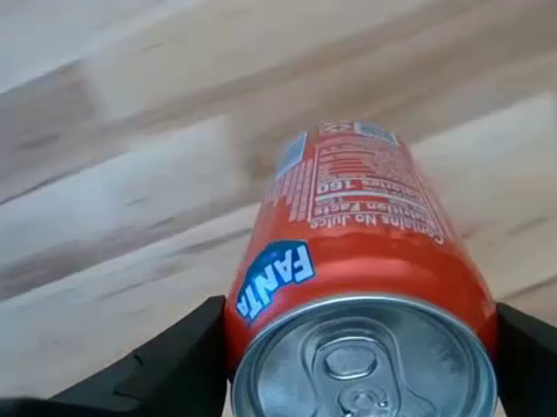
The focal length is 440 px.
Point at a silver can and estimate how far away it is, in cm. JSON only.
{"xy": [366, 385], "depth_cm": 8.8}
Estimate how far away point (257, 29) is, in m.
0.189
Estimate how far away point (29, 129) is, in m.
0.203
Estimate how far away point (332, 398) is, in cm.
8.9
